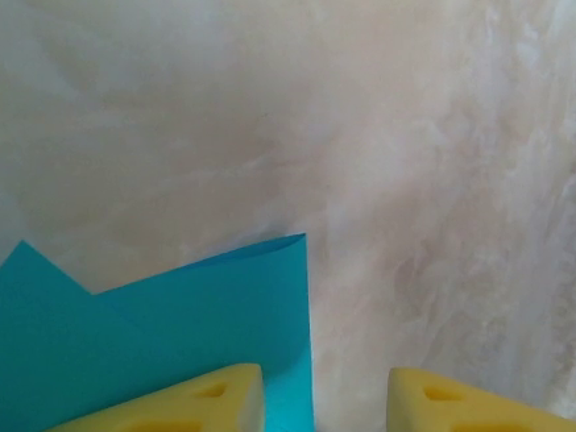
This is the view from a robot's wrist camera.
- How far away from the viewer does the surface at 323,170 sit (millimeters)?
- Around 107 mm.
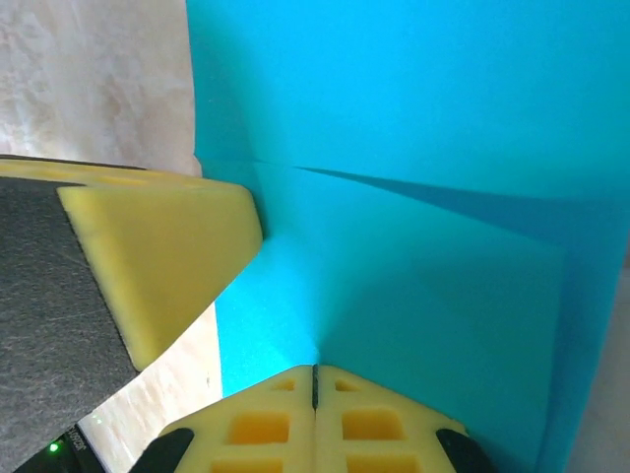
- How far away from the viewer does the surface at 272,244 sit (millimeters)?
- Around 94 mm.
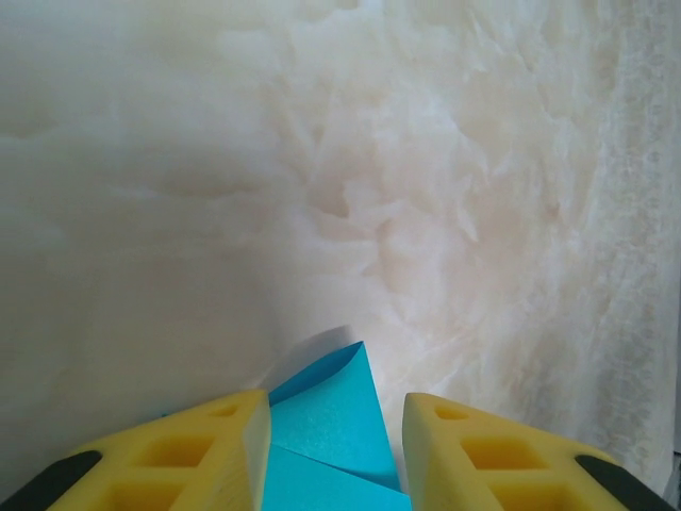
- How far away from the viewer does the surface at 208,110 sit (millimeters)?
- Around 86 mm.
